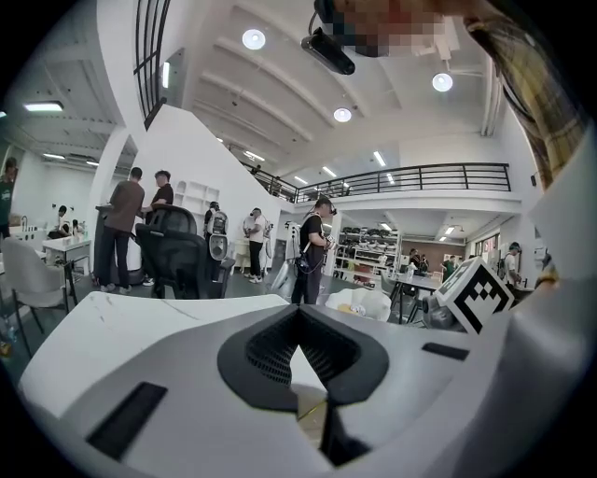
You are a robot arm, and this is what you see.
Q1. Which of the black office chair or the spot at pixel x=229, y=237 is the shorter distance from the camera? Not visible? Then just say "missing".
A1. The black office chair

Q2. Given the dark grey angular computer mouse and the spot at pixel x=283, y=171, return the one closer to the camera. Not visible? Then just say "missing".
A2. missing

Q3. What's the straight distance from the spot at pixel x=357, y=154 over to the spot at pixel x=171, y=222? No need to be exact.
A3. Approx. 6.6 m

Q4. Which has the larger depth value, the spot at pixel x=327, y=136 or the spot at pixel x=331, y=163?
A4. The spot at pixel x=331, y=163

